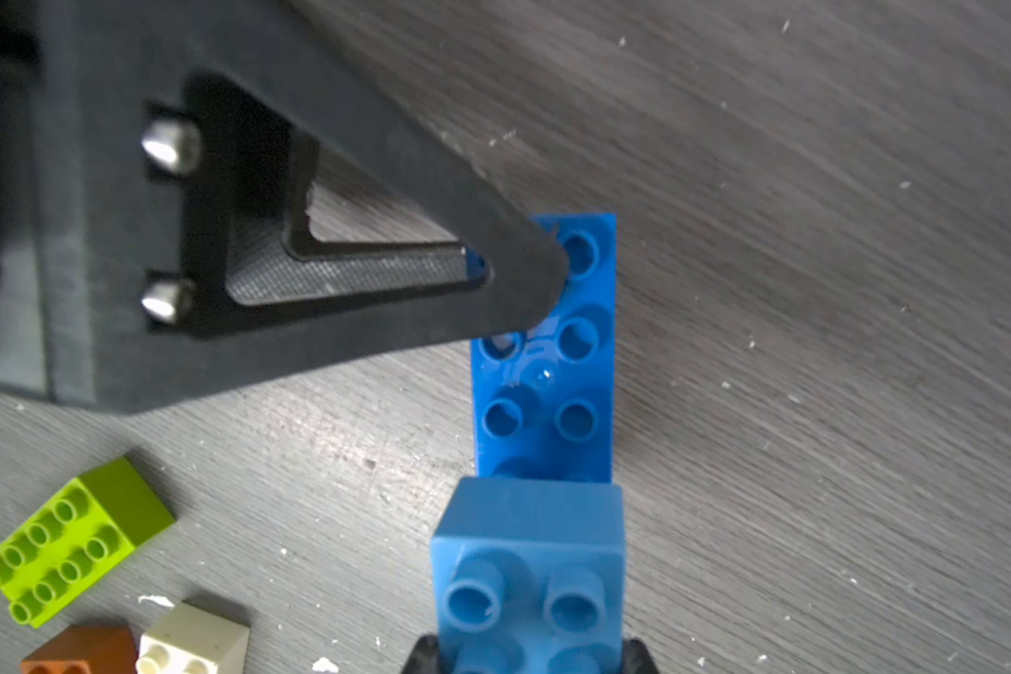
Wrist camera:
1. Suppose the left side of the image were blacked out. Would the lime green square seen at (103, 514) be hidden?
yes
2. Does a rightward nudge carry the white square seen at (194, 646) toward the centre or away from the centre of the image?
toward the centre
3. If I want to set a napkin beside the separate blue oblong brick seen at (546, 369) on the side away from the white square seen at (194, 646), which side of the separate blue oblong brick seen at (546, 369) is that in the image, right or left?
right
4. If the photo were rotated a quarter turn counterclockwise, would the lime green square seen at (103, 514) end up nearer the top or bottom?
bottom
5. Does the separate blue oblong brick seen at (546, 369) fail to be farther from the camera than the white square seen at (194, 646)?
yes
